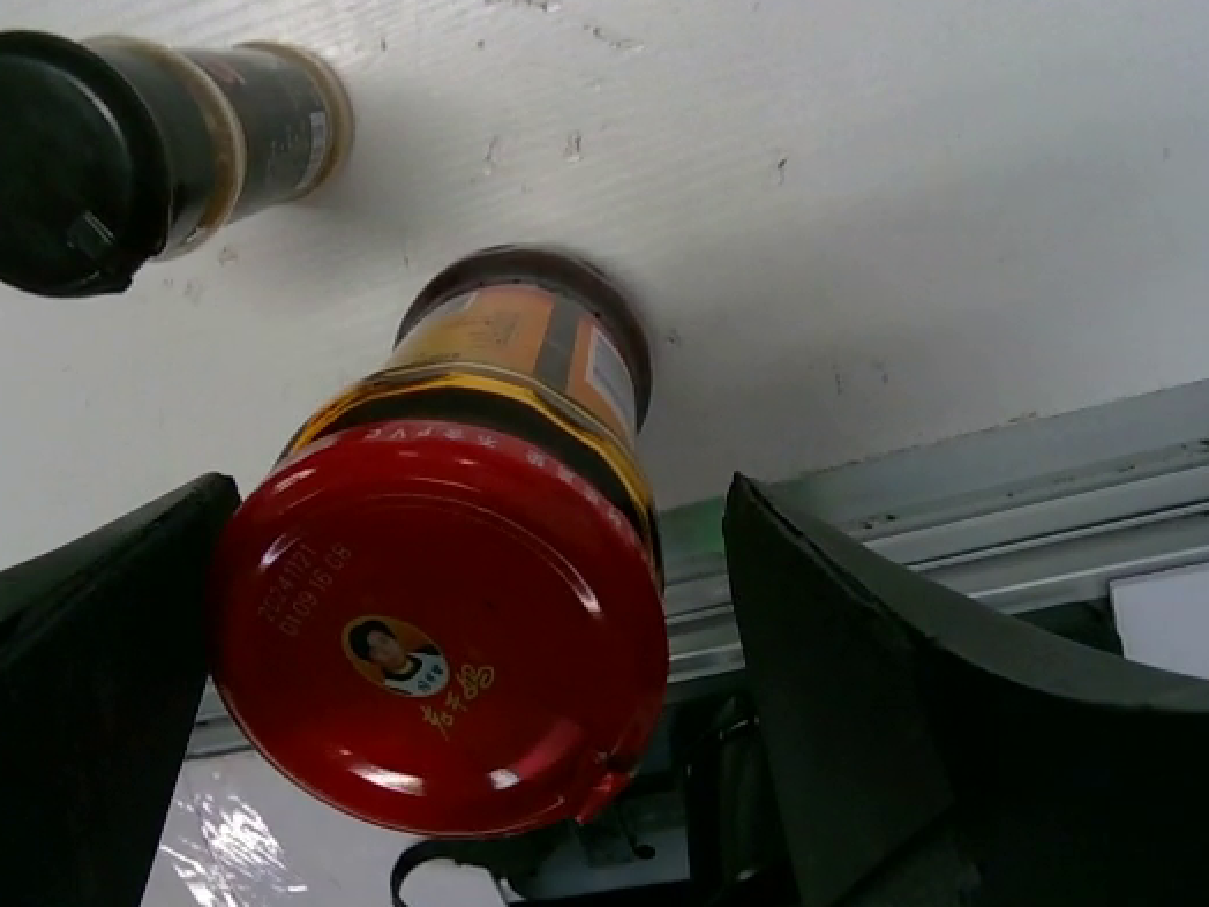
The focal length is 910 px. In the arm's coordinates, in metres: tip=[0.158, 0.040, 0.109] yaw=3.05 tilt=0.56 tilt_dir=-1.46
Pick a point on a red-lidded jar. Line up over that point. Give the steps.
Red-lidded jar: pixel (439, 640)
Spot straight below the gripper: (482, 495)
Error right in the image ~ -0.001 m
Error up in the image ~ -0.005 m
Image right, in the arm's axes = (cos(yaw), sin(yaw)) = (cos(3.05), sin(3.05)) = (-0.996, 0.091)
Image up, in the arm's axes = (-sin(yaw), cos(yaw)) = (-0.091, -0.996)
Move = error right * image right + error up * image up = -0.001 * (-0.996, 0.091) + (-0.005) * (-0.091, -0.996) = (0.001, 0.005) m
Target = tip + move = (0.158, 0.040) + (0.001, 0.005) = (0.159, 0.045) m
Distance to move = sqrt(0.001**2 + 0.005**2) = 0.005 m
Lined up before the move (within 0.02 m)? 0.005 < 0.02, so yes
